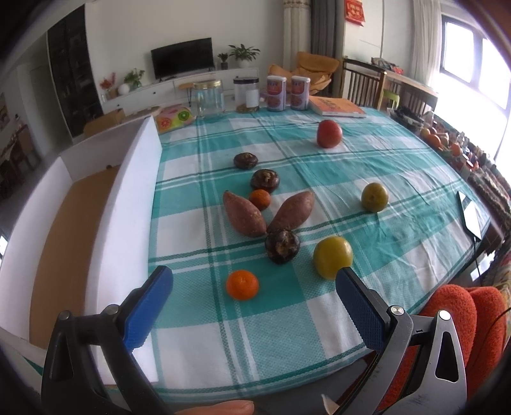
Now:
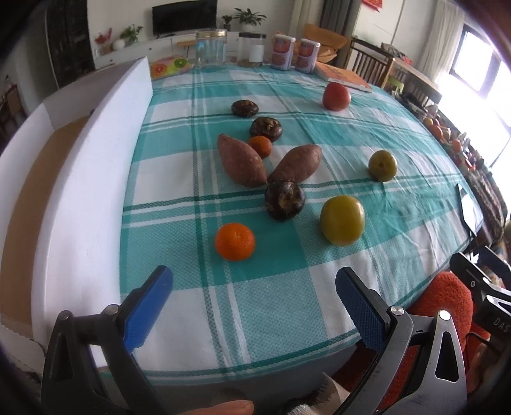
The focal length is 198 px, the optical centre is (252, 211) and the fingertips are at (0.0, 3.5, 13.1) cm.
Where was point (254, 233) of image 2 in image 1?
[257, 277]
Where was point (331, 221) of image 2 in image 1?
[322, 261]
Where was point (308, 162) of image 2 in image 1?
[301, 210]
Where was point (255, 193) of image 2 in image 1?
[258, 242]
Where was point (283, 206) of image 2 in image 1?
[280, 252]
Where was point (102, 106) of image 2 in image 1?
[122, 172]
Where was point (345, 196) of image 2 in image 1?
[335, 236]
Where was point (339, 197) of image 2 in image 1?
[329, 238]
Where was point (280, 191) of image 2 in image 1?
[276, 240]
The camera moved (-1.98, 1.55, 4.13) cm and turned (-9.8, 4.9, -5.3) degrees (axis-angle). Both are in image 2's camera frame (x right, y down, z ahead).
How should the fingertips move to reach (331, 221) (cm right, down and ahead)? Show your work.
Same point in image 1: (322, 261)
Lens distortion: small
Without the rotation = (322, 261) rotated by (9.8, -4.9, 5.3) degrees = (299, 230)
Shift in x = 299 - 331 = -32 px
Pixels from centre = 299 - 252 = 47 px
Depth = (focal length · move right - pixels from centre · move ahead) / shift = (198 · (-1.98) - 47 · 4.13) / (-32) = (-392.04 - 194.11) / (-32) = -586.15 / (-32) = 18.3 cm
Right of the camera ≈ 7.8 cm
Down from the camera ≈ 1.0 cm
Offset = (right, down, depth) - fingertips = (7.8, 1.0, 18.3) - (0.0, 3.5, 13.1) = (7.8, -2.5, 5.2) cm
Is that point where the fingertips would close? no
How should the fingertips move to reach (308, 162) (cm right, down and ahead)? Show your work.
Same point in image 1: (301, 210)
Lens distortion: too large to triangulate
Depth ≈ 21.3 cm
Right of the camera ≈ 6.3 cm
Down from the camera ≈ -5.5 cm
Offset = (right, down, depth) - fingertips = (6.3, -5.5, 21.3) - (0.0, 3.5, 13.1) = (6.3, -9.0, 8.2) cm
Is that point where the fingertips would close? no
